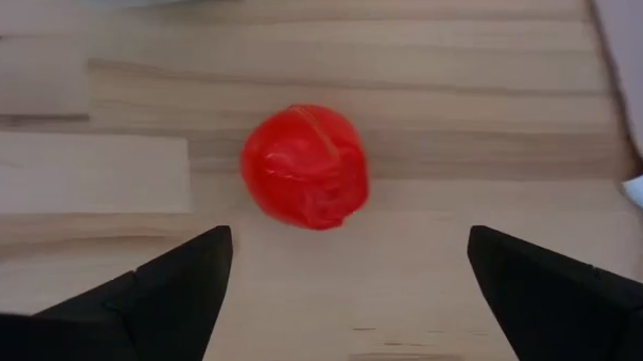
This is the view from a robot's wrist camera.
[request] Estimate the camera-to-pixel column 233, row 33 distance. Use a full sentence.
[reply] The distance from the camera to pixel column 233, row 33 is 170 millimetres.
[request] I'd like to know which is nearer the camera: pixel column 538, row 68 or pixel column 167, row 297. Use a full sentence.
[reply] Out of pixel column 538, row 68 and pixel column 167, row 297, closest to the camera is pixel column 167, row 297.
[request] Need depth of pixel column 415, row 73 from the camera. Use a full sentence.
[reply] Looking through the camera, pixel column 415, row 73 is about 180 millimetres away.
